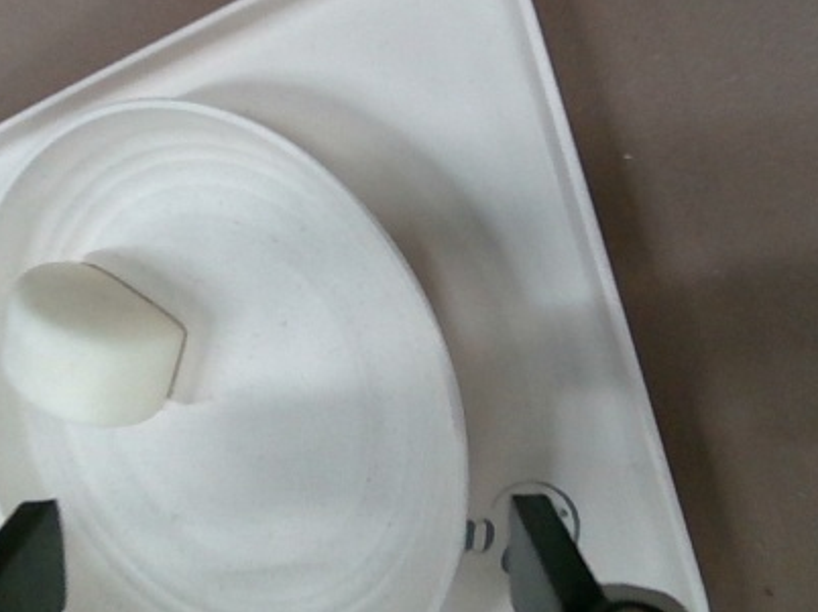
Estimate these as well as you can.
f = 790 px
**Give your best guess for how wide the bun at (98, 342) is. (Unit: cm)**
Around 5.7cm

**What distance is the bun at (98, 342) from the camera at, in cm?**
Around 25.0cm

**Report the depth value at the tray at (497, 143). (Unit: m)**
Around 0.214m

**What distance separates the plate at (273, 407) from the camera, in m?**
Around 0.258m

